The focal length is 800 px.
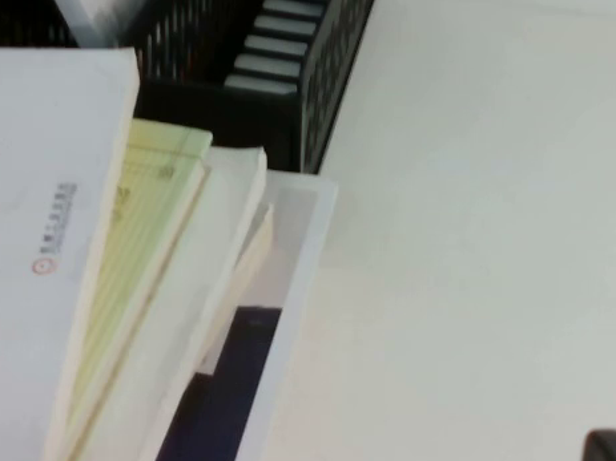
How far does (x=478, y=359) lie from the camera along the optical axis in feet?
1.23

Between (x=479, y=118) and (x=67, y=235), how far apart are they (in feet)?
1.01

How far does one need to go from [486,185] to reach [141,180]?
22.7 centimetres

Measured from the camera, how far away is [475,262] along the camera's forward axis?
16.40 inches

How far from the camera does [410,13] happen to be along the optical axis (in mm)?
580

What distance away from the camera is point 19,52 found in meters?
0.33

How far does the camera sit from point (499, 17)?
579 millimetres

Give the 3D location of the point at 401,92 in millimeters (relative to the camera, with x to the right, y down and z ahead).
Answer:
(59, -88, 516)

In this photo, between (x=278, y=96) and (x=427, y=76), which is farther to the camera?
(x=427, y=76)

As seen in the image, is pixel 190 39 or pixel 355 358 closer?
pixel 355 358

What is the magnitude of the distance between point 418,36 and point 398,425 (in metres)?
0.31

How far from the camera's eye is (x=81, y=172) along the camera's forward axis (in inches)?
11.09

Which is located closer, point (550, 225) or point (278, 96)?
point (278, 96)

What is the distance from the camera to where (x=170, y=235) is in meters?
0.29

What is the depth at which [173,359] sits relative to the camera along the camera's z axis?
271mm

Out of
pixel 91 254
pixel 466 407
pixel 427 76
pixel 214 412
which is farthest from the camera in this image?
pixel 427 76

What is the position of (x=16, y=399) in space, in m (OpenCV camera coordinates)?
(-0.079, 0.046, 0.219)

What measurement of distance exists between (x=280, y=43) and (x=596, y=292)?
26.8 centimetres

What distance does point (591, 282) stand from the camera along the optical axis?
410 millimetres

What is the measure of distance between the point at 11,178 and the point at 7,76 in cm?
5.9

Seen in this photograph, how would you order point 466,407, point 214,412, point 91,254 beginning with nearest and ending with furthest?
point 91,254, point 214,412, point 466,407

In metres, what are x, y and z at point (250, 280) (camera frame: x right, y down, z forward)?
(-0.024, 0.022, 0.343)

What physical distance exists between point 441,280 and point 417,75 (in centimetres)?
17.6
